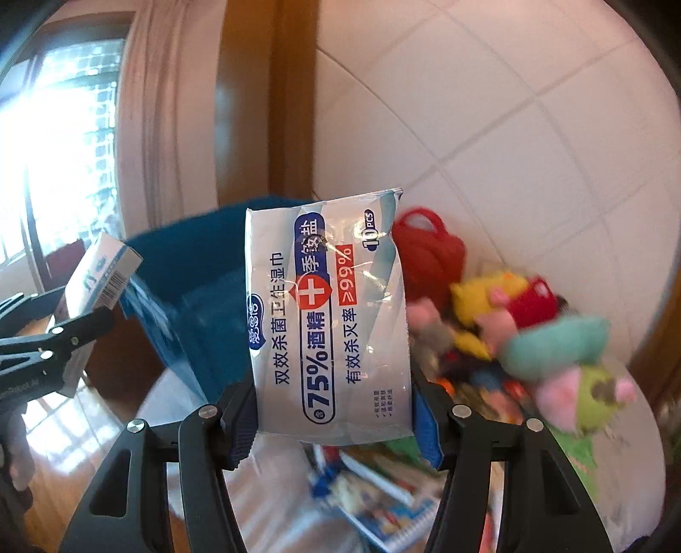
Tell me the distance from the viewpoint to point (493,263).
(a) 1.462 metres
(b) 0.740 metres
(b) 0.740 metres
Estimate the camera's range to point (209,369).
(a) 0.154 metres
(b) 0.271 metres
(b) 0.271 metres
Distance of point (354,491) relative to point (324,191)?
(a) 0.909 metres
(b) 0.126 metres
(c) 0.471 metres
(d) 0.244 metres
(a) 0.909 metres
Depth reading at point (324,191)?
(a) 1.666 metres
(b) 0.510 metres
(c) 0.921 metres
(c) 0.921 metres
what's the real distance point (209,369) to point (493,263)
(a) 0.828 metres
(b) 0.427 metres
(a) 0.828 metres
What's the straight distance from point (182,376) over to point (174,448)?
(a) 0.234 metres
(b) 0.116 metres
(c) 0.954 metres
(d) 0.473 metres
(d) 0.473 metres
Estimate the camera's range to point (182,376).
(a) 0.439 metres
(b) 0.103 metres
(c) 0.213 metres
(a) 0.439 metres
